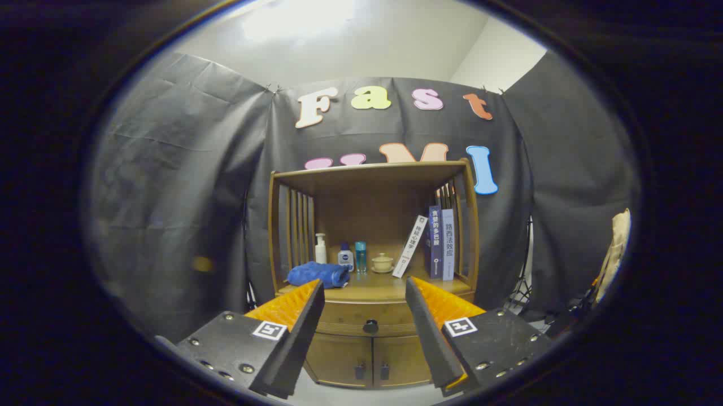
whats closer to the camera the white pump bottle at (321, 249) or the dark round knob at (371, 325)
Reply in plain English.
Comparing the white pump bottle at (321, 249) and the dark round knob at (371, 325), the smaller distance from the camera belongs to the dark round knob.

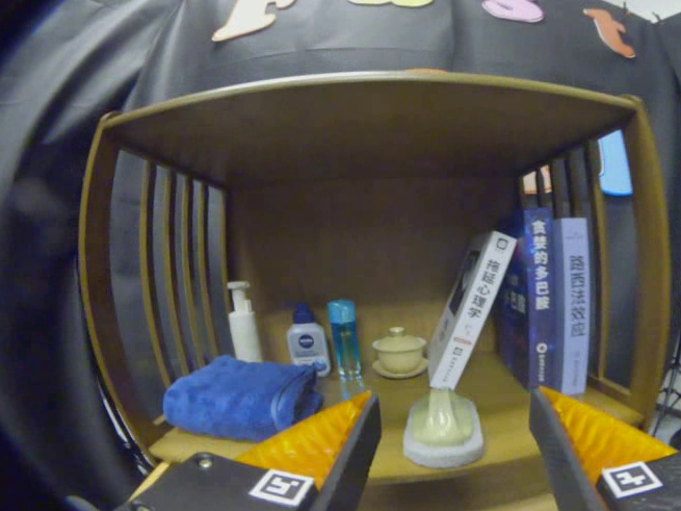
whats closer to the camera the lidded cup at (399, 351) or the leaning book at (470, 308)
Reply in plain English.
Comparing the lidded cup at (399, 351) and the leaning book at (470, 308), the smaller distance from the camera belongs to the leaning book.

